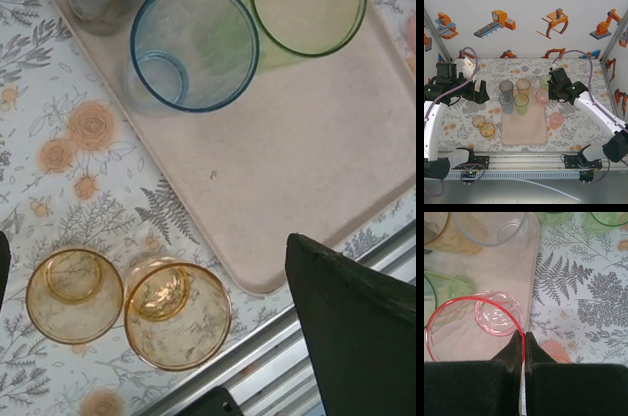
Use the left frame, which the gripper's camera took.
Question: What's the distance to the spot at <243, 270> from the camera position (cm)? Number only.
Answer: 45.3

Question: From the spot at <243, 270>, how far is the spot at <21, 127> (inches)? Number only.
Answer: 9.8

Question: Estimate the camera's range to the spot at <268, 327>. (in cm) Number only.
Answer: 47.1

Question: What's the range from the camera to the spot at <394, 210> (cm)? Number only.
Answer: 50.3

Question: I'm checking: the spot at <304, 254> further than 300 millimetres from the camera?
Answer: nope

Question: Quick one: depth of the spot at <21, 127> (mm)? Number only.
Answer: 379

